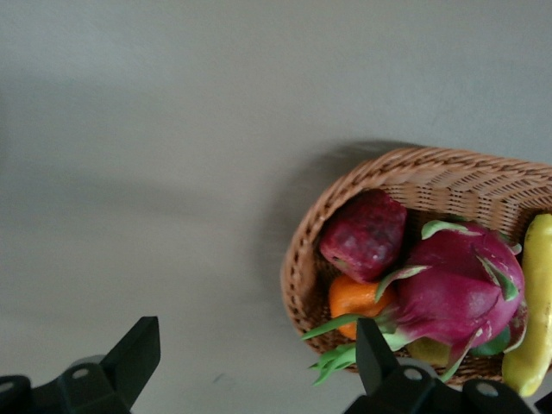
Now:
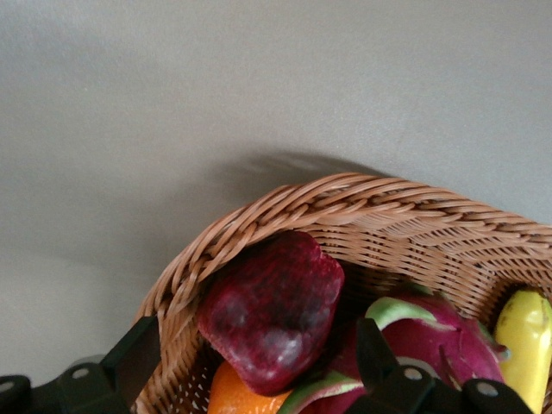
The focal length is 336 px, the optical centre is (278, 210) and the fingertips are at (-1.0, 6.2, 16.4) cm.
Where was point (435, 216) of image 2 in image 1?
[458, 166]
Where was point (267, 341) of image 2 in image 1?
[366, 247]
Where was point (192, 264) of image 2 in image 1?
[320, 211]
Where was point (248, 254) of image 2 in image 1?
[348, 203]
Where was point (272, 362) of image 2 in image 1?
[371, 258]
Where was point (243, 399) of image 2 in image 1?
[354, 292]
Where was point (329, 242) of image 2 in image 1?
[393, 196]
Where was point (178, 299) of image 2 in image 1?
[313, 233]
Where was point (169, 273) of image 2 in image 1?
[307, 219]
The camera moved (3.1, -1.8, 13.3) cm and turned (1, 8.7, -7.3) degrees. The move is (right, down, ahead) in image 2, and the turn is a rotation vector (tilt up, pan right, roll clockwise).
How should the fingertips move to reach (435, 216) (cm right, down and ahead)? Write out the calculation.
Match in image 1: (458, 166)
Lens distortion: small
Without the rotation = (458, 166) rotated by (-1, -8.7, 7.3) degrees = (400, 193)
Shift in x = 400 - 435 = -35 px
Pixels from centre = 400 - 278 = 122 px
Depth = (focal length × move right - pixels from centre × move ahead) / shift = (336 × 3.1 - 122 × 13.3) / (-35) = (1041.6 - 1622.6) / (-35) = -581 / (-35) = 16.6 cm
Right of the camera = (x - centre x) × depth / focal length = (435 - 278) × 16.6 / 336 = 7.8 cm
Down from the camera = (y - centre y) × depth / focal length = (216 - 210) × 16.6 / 336 = 0.3 cm
Offset = (right, down, depth) - fingertips = (7.8, 0.3, 16.6) - (-1.0, 6.2, 16.4) = (8.8, -5.9, 0.2) cm
Between the fingers? no
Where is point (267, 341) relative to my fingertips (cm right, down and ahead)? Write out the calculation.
Match in image 1: (366, 247)
Lens distortion: small
Without the rotation = (366, 247) rotated by (-1, -8.7, 7.3) degrees = (308, 259)
Shift in y = 259 - 341 = -82 px
Pixels from centre = 259 - 210 = 49 px
Depth = (focal length × move down - pixels from centre × move ahead) / shift = (336 × (-1.8) - 49 × 13.3) / (-82) = (-604.8 - 651.7) / (-82) = -1256.5 / (-82) = 15.3 cm
Right of the camera = (x - centre x) × depth / focal length = (267 - 278) × 15.3 / 336 = -0.5 cm
Down from the camera = (y - centre y) × depth / focal length = (341 - 210) × 15.3 / 336 = 6.0 cm
Offset = (right, down, depth) - fingertips = (-0.5, 6.0, 15.3) - (-1.0, 6.2, 16.4) = (0.5, -0.2, -1.1) cm
Between the fingers? yes
